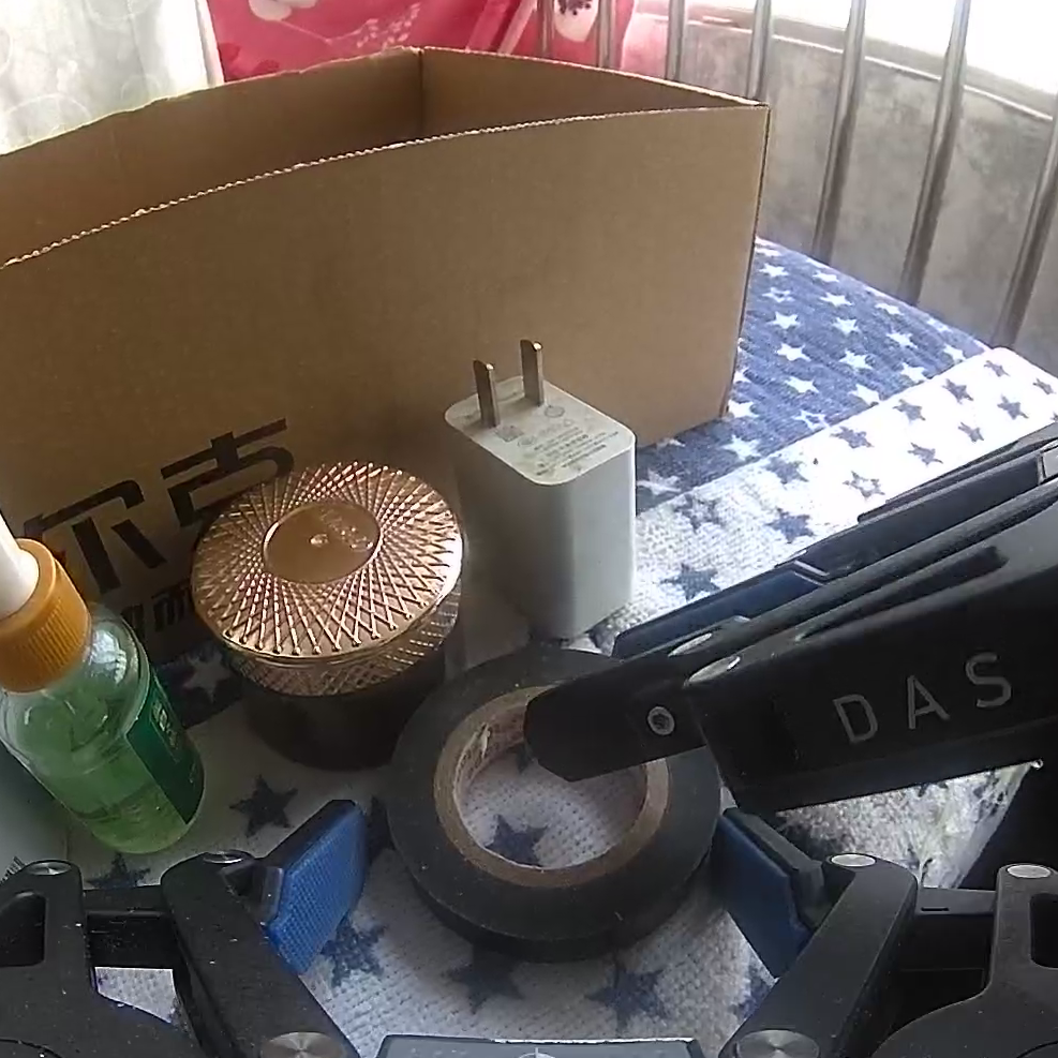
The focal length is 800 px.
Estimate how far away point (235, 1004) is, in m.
0.065
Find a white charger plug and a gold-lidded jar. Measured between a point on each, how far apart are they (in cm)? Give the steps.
White charger plug: pixel (549, 483), depth ≈ 15.6 cm
Gold-lidded jar: pixel (329, 591), depth ≈ 14.9 cm
Difference across the image ≈ 4.7 cm
Depth difference = 15.6 - 14.9 = 0.7 cm
Total distance = sqrt(difference across the image^2 + depth difference^2) = sqrt(4.7^2 + 0.7^2) = 4.8 cm
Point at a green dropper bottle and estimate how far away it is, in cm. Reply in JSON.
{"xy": [88, 739], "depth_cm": 12.6}
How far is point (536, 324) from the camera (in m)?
0.203
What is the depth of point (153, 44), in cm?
74.8
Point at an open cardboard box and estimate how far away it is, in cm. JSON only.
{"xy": [323, 280], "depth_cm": 17.1}
